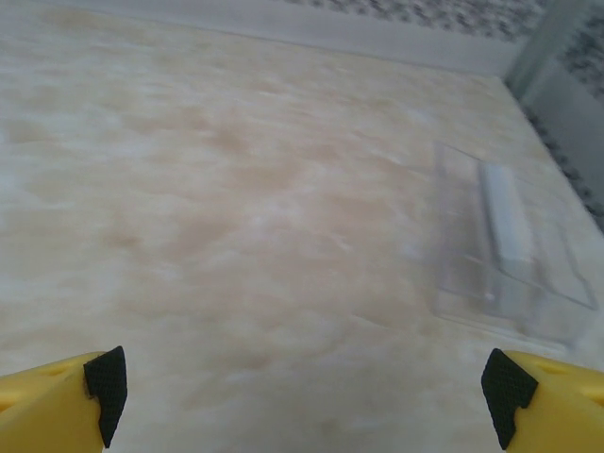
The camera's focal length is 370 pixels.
In this picture, how far from the camera is point (x=487, y=353), in inches? Roughly is fine.
=> 9
What is the depth value of point (x=470, y=222), in inches? Roughly is fine.
=> 12
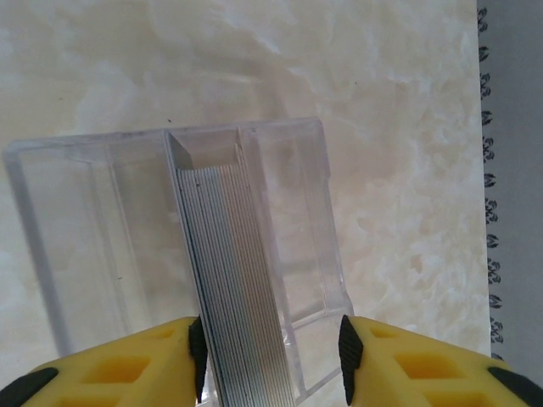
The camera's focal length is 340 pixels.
In this picture, how far from the camera is point (x=327, y=210), in inches? Roughly is fine.
=> 7
What is the depth value of point (x=312, y=50), in inches? Roughly is fine.
=> 7
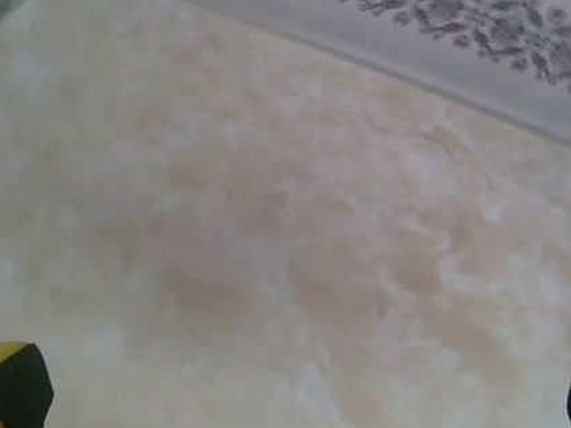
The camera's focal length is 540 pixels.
In this picture, how far from the camera is point (x=494, y=238), in inches? Roughly is fine.
=> 16
What is the depth value of point (x=184, y=163), in inches? Roughly is fine.
=> 14
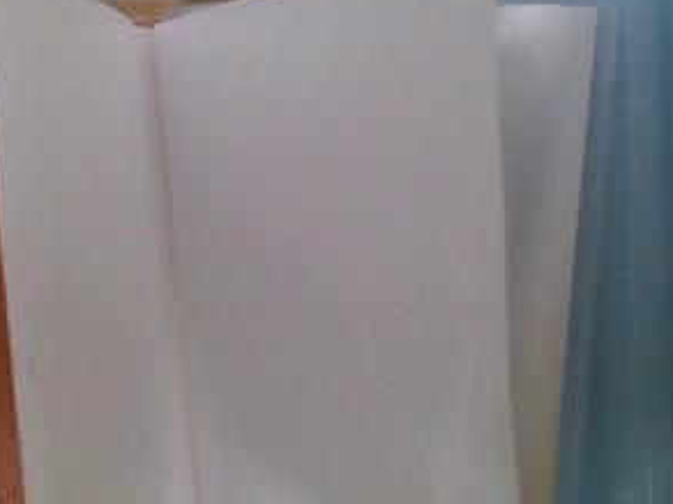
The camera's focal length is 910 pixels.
In this picture, how far from the camera is point (x=554, y=31), in inches? Roughly is fine.
=> 3
What is the depth value of point (x=194, y=440), in inches? Roughly is fine.
=> 4
